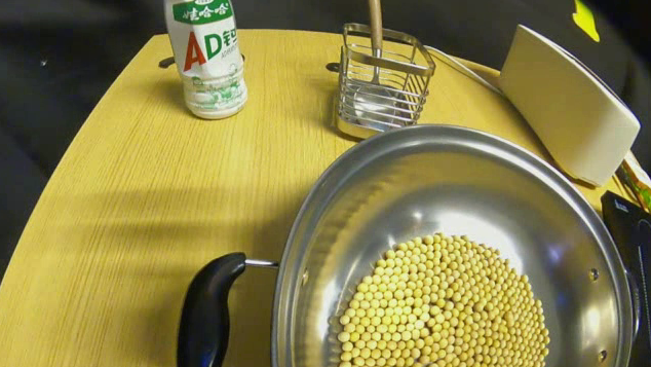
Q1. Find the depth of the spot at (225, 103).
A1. The camera is 300mm from the spot at (225, 103).

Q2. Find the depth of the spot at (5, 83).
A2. The camera is 392mm from the spot at (5, 83).

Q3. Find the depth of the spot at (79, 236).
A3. The camera is 194mm from the spot at (79, 236).

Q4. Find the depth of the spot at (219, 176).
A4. The camera is 261mm from the spot at (219, 176).

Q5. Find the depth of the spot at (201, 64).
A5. The camera is 262mm from the spot at (201, 64).

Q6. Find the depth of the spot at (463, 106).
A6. The camera is 440mm from the spot at (463, 106).

